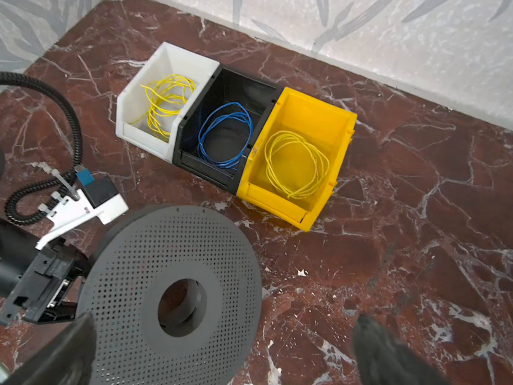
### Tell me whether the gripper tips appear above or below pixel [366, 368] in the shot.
above

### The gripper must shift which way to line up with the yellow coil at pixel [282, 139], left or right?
right

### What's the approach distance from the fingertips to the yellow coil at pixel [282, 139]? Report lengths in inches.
13.9 in

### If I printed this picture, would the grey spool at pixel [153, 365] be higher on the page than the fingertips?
no

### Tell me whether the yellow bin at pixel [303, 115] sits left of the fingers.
no

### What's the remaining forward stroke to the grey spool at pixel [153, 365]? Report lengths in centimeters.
8.5 cm

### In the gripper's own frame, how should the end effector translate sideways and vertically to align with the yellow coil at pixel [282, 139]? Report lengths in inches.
4.3 in to the right and 2.1 in down

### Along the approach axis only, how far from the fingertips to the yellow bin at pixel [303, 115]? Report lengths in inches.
14.6 in

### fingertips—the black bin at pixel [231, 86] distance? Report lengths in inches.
16.8 in

